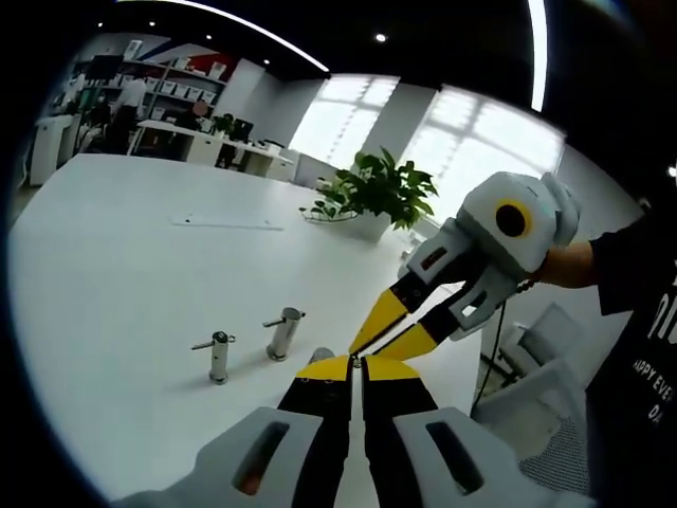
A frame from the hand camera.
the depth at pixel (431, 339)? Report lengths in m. 0.128 m
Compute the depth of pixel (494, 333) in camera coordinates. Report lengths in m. 1.984 m
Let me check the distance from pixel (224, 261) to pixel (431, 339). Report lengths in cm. 33.0 cm
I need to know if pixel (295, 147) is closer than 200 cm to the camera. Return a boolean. false
